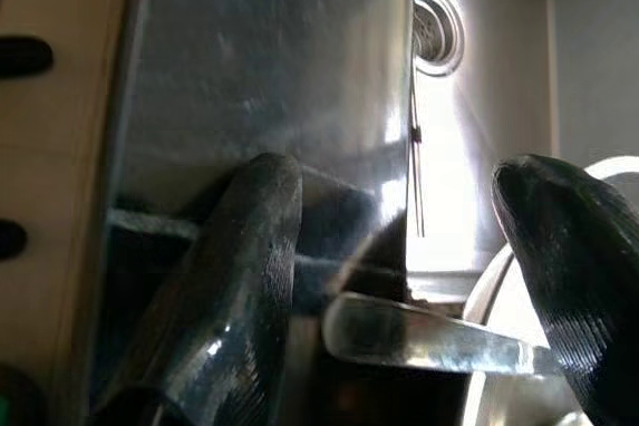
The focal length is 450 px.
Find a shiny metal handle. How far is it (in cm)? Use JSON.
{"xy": [424, 336], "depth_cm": 10.1}
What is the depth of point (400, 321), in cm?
10.0
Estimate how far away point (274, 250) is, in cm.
7.1
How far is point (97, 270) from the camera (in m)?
0.073
